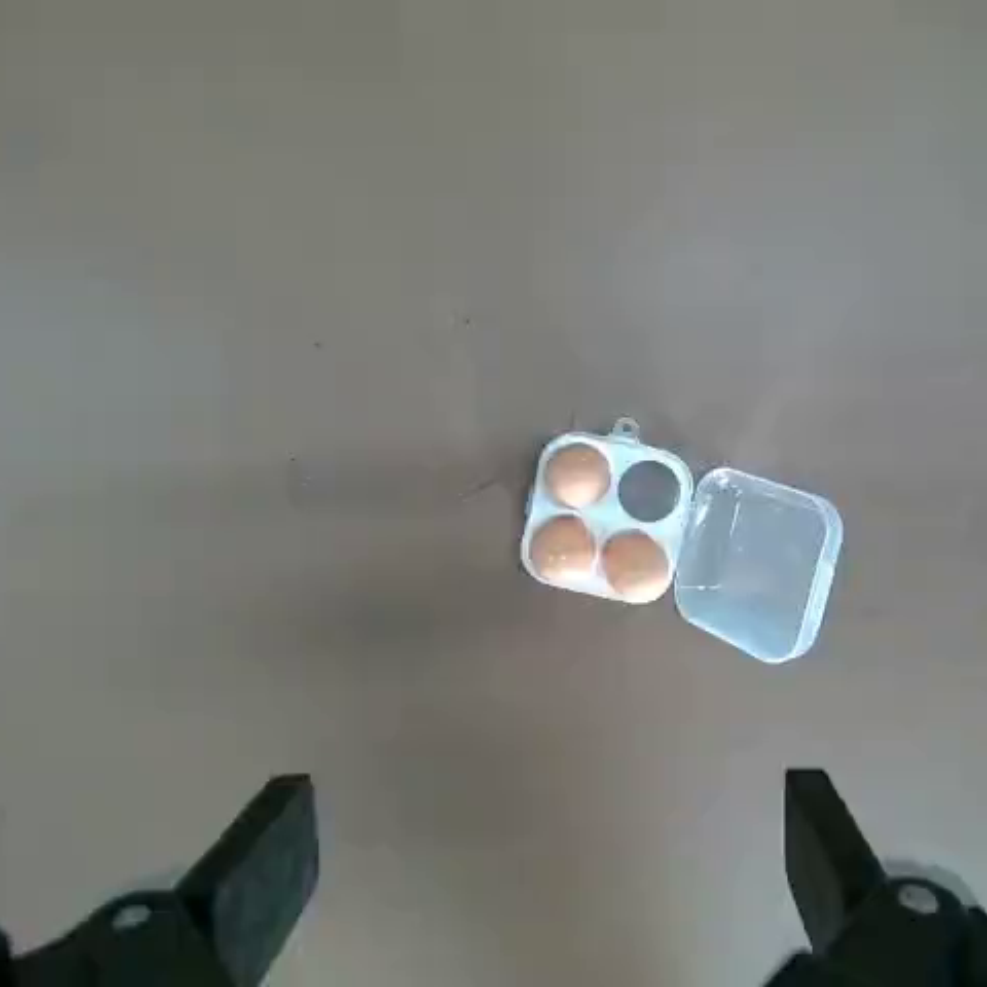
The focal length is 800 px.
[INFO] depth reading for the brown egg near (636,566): 491 mm
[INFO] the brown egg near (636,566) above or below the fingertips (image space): above
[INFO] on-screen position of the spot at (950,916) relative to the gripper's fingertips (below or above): below
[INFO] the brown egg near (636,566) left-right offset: right by 29 mm
